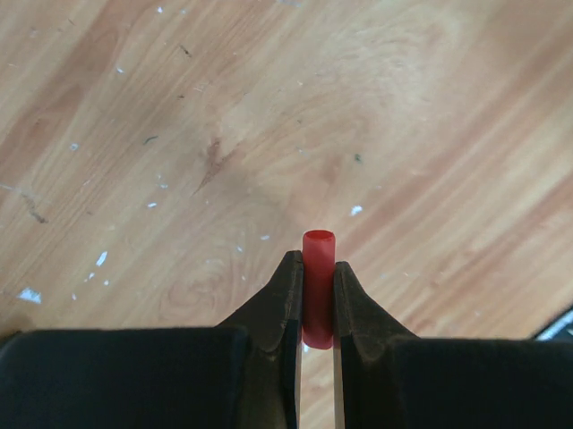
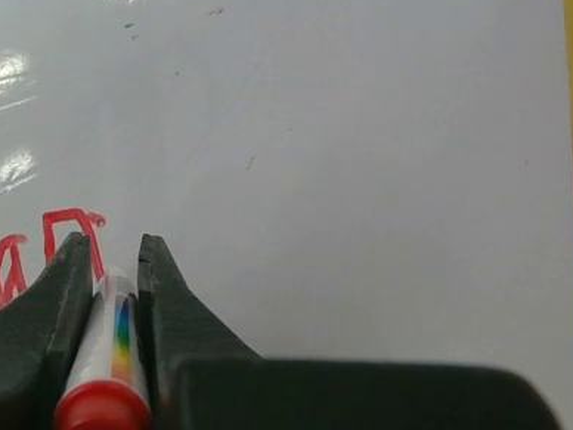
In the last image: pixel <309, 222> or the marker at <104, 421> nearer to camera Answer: the marker at <104, 421>
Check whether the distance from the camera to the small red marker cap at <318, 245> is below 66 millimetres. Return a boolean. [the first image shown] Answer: false
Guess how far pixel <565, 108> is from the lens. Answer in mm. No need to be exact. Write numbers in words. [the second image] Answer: two hundred thirty-five millimetres
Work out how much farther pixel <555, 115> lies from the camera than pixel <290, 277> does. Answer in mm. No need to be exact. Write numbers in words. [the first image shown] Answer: fifty-six millimetres
